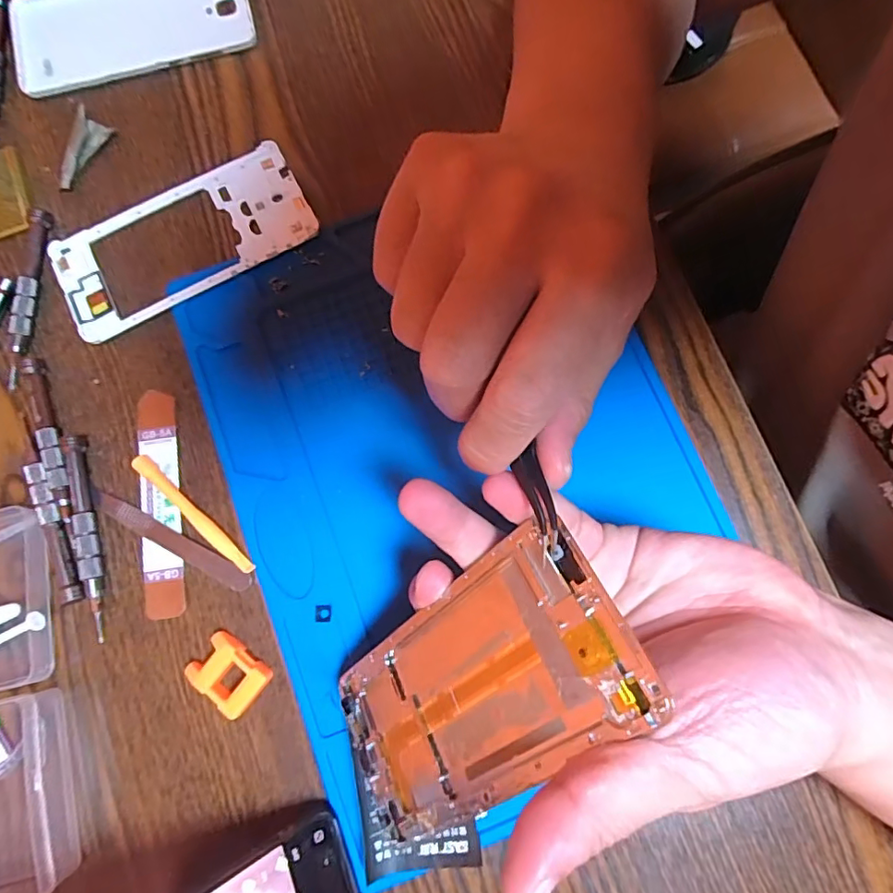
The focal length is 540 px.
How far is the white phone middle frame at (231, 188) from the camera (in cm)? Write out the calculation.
Edge pixels: (63, 298), (297, 182)
Real size parallel to the image plane ≈ 14.7 cm
Size in the image = √((297 − 63)² + (298 − 182)²) = 261 px
Depth = focal length × real size / size in the image = 540 × 14.7 / 261 = 30.4 cm
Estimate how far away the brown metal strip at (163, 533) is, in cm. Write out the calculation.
Edge pixels: (92, 493), (250, 586)
Real size parallel to the image plane ≈ 9.4 cm
Size in the image = √((250 − 92)² + (586 − 493)²) = 183 px
Depth = focal length × real size / size in the image = 540 × 9.4 / 183 = 27.7 cm
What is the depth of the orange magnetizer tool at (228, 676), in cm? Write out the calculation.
Edge pixels: (189, 662), (244, 713)
Real size parallel to the image plane ≈ 3.6 cm
Size in the image = √((244 − 189)² + (713 − 662)²) = 75 px
Depth = focal length × real size / size in the image = 540 × 3.6 / 75 = 25.9 cm
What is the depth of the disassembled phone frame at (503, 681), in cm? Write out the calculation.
Edge pixels: (358, 757), (619, 611)
Real size parallel to the image plane ≈ 10.9 cm
Size in the image = √((619 − 358)² + (757 − 611)²) = 299 px
Depth = focal length × real size / size in the image = 540 × 10.9 / 299 = 19.7 cm
